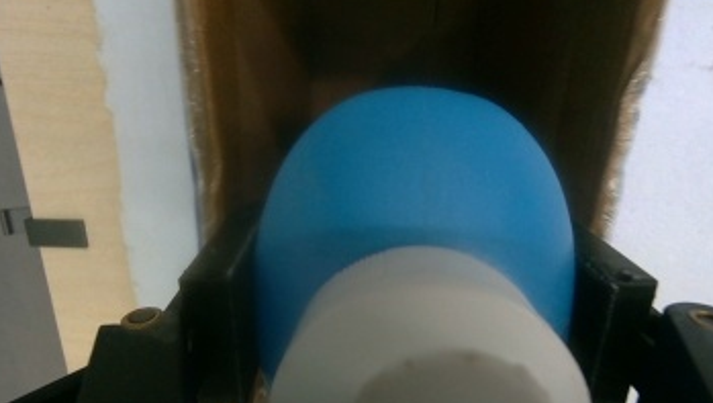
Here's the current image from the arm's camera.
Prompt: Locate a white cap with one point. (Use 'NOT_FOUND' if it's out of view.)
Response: [428, 373]

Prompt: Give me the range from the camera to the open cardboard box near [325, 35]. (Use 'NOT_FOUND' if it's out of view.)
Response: 25.1 cm

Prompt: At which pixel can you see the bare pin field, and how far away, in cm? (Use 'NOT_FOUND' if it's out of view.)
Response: NOT_FOUND

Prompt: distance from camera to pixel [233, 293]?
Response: 7.4 cm

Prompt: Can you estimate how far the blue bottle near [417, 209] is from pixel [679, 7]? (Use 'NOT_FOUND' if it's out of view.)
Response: 25.0 cm

